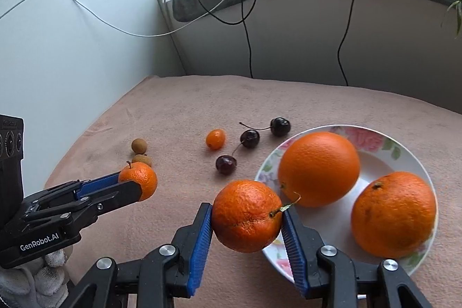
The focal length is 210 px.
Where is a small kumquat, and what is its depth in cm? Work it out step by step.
Location: (215, 139)
Edge pixels: (215, 129), (215, 151)
Size in pixels = 151 − 129 = 22 px
Physical size ≈ 2.9 cm
Distance = focal length × physical size / size in pixels = 210 × 2.9 / 22 = 27.7 cm
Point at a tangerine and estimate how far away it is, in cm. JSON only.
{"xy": [393, 213], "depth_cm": 11.4}
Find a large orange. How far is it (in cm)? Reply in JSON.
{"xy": [319, 168], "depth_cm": 15.9}
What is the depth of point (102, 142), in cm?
37.3
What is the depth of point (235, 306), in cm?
15.1
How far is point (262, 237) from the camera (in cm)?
10.1
